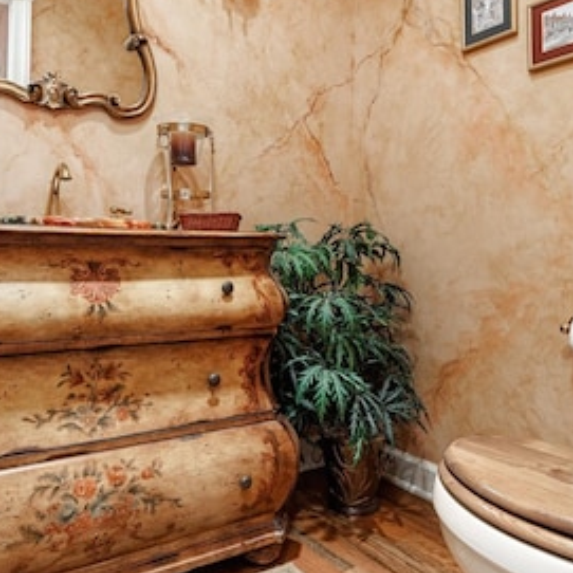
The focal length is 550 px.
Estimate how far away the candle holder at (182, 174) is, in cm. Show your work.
Edge pixels: (172, 121), (174, 226)
True size ≈ 37.4 cm
Size in the image = √((174 - 172)² + (226 - 121)²) = 105 px
Distance from the camera = focal length × true size / size in the image = 550 × 37.4 / 105 = 195.9 cm
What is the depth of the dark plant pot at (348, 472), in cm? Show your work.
Edge pixels: (346, 441), (346, 515)
True size ≈ 25.4 cm
Size in the image = 515 - 441 = 74 px
Distance from the camera = focal length × true size / size in the image = 550 × 25.4 / 74 = 188.8 cm
